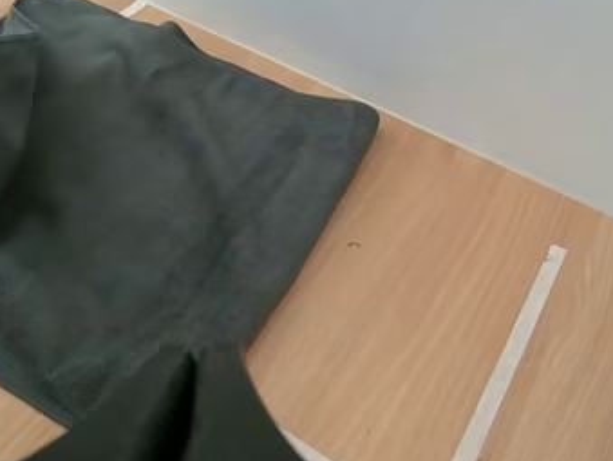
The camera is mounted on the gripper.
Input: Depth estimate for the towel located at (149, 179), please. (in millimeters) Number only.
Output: 521
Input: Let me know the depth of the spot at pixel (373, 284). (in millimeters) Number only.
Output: 488
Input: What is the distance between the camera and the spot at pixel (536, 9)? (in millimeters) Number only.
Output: 479
